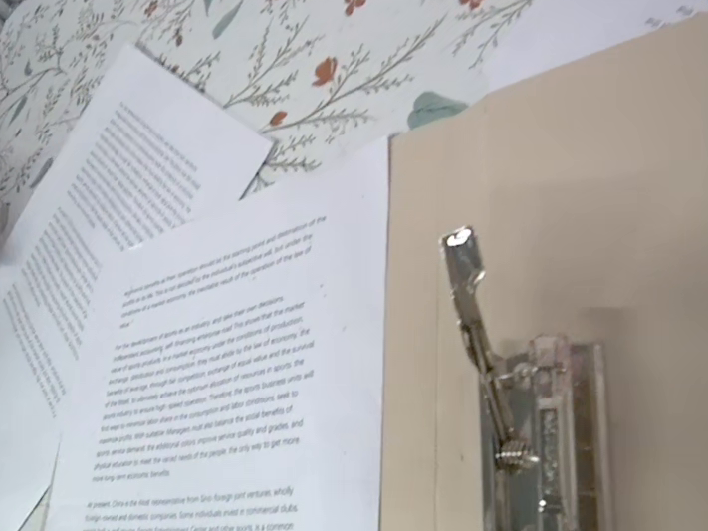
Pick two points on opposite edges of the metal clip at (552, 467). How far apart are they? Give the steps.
Actual size: about 3.7 cm
Opposite edges: (482, 476), (608, 460)
Apparent size = sqrt((608 - 482)^2 + (476 - 460)^2) = 127 px
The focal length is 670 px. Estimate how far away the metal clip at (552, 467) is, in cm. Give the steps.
Depth = focal length * actual size / apparent size = 670 * 3.7 / 127 = 19.5 cm
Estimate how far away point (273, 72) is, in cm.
37.1
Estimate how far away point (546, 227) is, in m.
0.233
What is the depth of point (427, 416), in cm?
23.8
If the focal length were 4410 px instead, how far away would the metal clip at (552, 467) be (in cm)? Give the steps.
Depth = focal length * actual size / apparent size = 4410 * 3.7 / 127 = 128.5 cm
